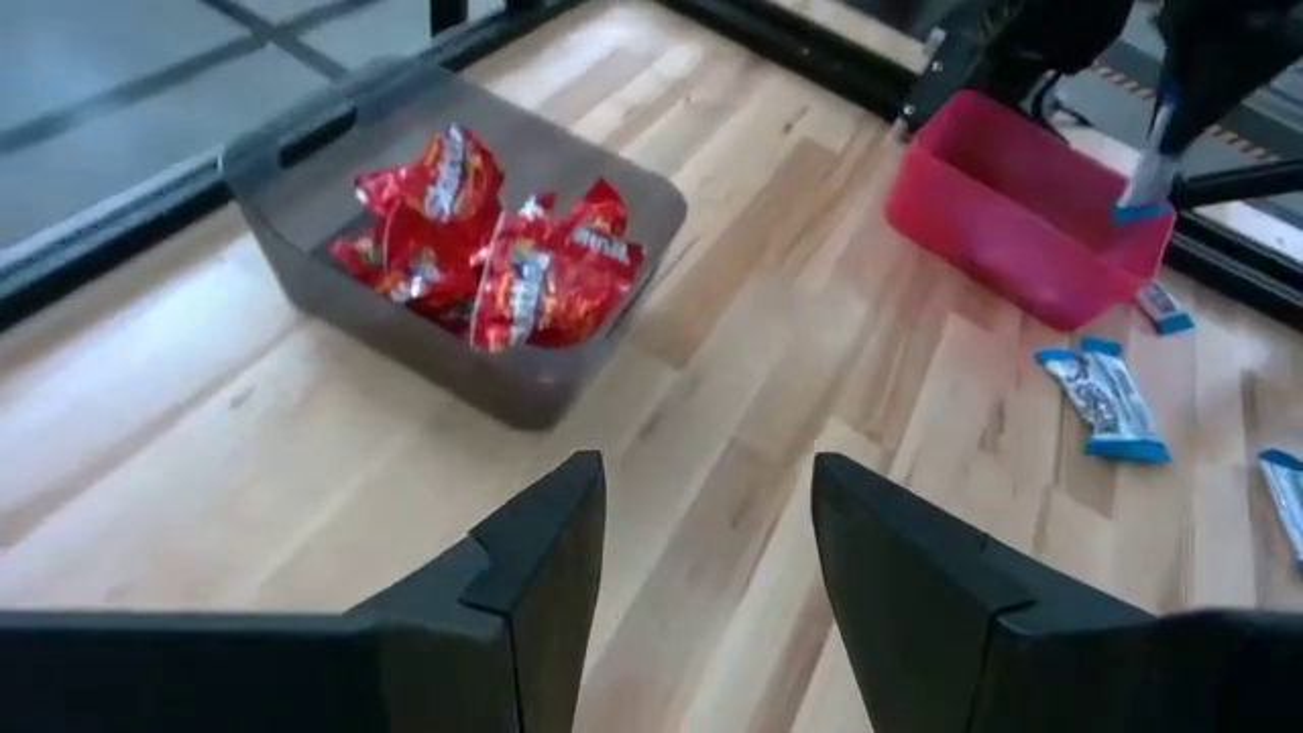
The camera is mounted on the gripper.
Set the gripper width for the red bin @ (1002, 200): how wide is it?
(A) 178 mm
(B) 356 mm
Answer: A
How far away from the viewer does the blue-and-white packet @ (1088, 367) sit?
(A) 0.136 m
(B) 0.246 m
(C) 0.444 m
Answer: C
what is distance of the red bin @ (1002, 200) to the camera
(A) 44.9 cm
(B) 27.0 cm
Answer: A
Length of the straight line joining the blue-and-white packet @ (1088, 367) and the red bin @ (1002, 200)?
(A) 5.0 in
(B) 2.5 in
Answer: A
